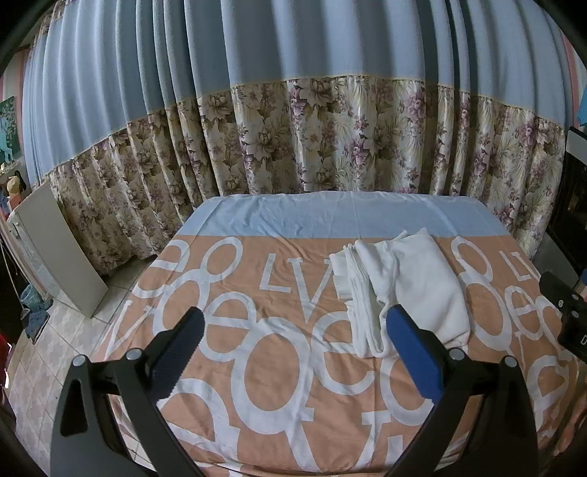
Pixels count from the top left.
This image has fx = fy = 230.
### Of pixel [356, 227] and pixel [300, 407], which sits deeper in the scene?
pixel [356, 227]

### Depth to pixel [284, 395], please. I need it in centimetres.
about 25.7 cm

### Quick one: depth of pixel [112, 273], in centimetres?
about 137.4 cm

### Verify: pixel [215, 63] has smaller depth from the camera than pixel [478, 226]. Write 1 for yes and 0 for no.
0

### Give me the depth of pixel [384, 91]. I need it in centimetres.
about 66.5 cm

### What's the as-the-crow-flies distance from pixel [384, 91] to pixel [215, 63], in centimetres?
about 66.0 cm

